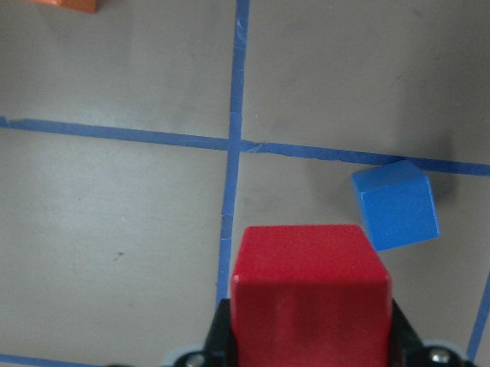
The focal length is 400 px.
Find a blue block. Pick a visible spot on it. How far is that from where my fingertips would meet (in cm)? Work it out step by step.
Where the fingertips would meet: pixel (305, 319), depth ~ 16.0 cm
Blue block: pixel (395, 197), depth ~ 27.9 cm
Forward = object depth - fingertip depth = 27.9 - 16.0 = 11.9 cm
Right of the fingertips ~ 7.2 cm
Down from the fingertips ~ -4.3 cm
Total distance = sqrt(forward**2 + right**2 + down**2) = sqrt(11.9**2 + 7.2**2 + (-4.3)**2) = 14.6 cm
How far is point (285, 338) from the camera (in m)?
0.125
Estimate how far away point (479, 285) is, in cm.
35.2
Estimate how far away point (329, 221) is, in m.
0.340
